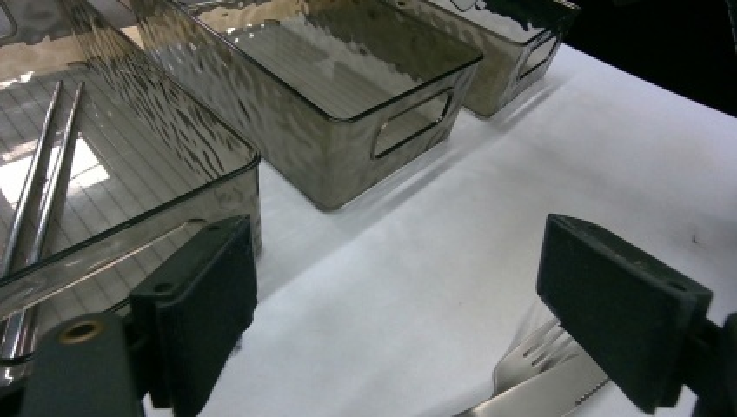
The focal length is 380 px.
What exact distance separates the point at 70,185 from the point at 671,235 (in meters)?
0.434

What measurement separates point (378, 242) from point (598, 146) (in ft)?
0.859

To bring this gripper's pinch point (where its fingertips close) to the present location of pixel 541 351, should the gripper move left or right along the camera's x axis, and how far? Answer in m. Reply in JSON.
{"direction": "right", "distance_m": 0.089}

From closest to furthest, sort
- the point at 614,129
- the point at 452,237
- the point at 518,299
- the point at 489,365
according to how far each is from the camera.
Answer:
the point at 489,365
the point at 518,299
the point at 452,237
the point at 614,129

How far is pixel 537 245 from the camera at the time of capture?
0.873ft

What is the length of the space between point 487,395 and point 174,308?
180mm

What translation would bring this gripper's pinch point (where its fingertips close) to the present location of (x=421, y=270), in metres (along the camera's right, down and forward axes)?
(0.024, 0.031, 0.124)

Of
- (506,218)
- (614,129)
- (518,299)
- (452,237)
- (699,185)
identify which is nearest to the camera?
(518,299)

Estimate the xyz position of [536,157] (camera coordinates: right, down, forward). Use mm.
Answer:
(150, -46, 337)

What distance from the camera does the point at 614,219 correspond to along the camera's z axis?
29.7 centimetres

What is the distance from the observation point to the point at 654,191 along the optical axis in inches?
12.99

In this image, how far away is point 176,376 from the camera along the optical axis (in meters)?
0.065

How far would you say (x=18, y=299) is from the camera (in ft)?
0.404

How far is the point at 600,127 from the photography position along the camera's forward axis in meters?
0.390

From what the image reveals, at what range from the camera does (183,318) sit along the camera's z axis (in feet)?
0.205

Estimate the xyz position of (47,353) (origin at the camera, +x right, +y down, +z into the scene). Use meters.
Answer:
(-0.047, 0.021, 0.055)

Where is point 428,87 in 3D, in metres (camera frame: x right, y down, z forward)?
(0.039, -0.078, 0.242)

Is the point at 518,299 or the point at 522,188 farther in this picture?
the point at 522,188

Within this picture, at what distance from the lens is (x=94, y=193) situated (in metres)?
0.235

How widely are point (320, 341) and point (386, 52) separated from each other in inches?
10.21

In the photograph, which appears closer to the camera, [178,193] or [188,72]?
[178,193]

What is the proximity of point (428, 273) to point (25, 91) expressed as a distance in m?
0.332

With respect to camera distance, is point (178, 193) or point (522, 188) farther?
point (522, 188)

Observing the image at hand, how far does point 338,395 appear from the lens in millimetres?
182

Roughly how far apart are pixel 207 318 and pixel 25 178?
0.820ft

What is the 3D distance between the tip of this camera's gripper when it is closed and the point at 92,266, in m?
0.113

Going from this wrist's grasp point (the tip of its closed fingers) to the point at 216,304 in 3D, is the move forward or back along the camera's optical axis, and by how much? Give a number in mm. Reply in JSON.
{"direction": "back", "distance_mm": 40}
